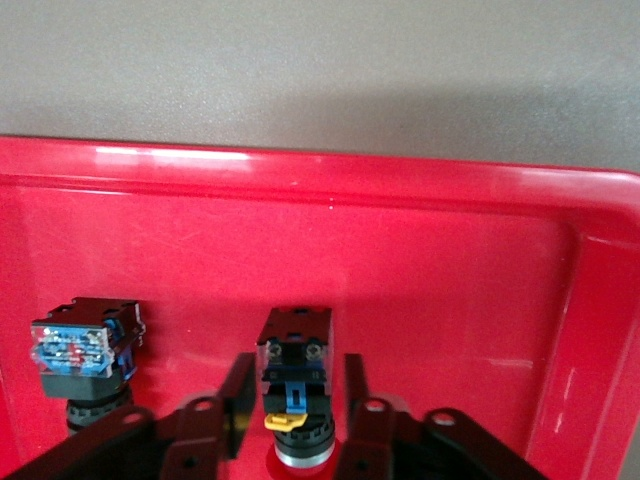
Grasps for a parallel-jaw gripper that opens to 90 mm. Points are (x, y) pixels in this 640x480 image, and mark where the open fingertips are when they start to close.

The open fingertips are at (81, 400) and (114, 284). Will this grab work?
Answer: Yes

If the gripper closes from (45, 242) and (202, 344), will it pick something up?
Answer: No

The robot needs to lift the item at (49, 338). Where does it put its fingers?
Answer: [[96, 269], [117, 423]]

